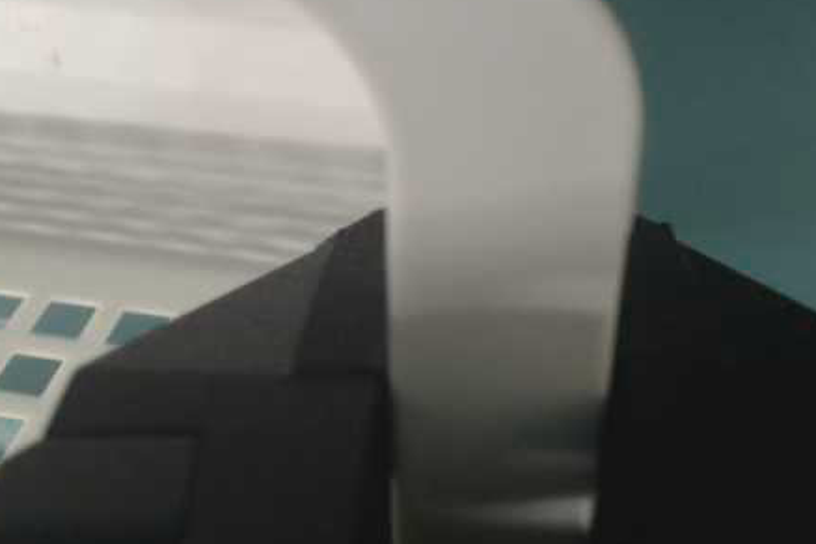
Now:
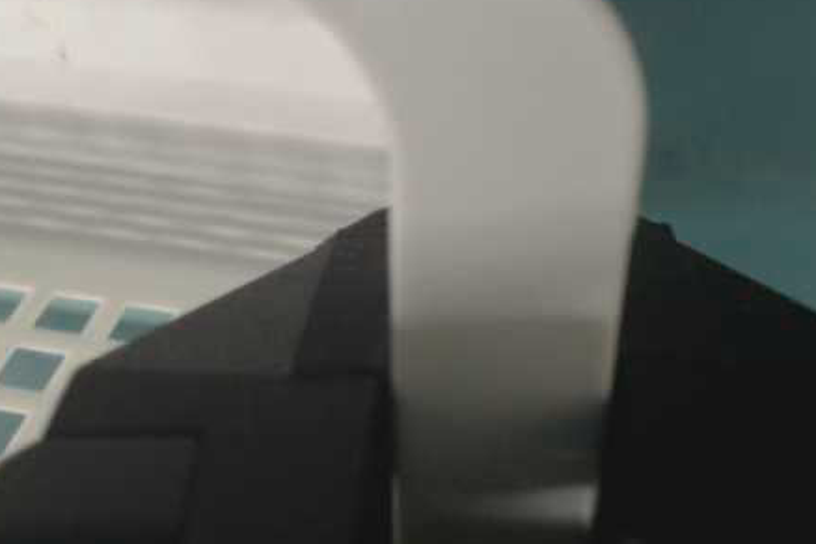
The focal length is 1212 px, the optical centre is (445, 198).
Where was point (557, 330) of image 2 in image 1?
moved
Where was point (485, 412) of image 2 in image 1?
moved
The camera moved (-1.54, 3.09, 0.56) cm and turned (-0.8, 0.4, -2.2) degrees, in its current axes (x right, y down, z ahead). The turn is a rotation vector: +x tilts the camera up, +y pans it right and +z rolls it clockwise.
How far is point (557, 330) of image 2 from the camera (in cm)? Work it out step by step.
Same point in image 1: it moved, so can't triangulate
Estimated depth ≈ 9.3 cm
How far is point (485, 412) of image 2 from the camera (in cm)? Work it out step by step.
Same point in image 1: it moved, so can't triangulate
Estimated depth ≈ 9.7 cm
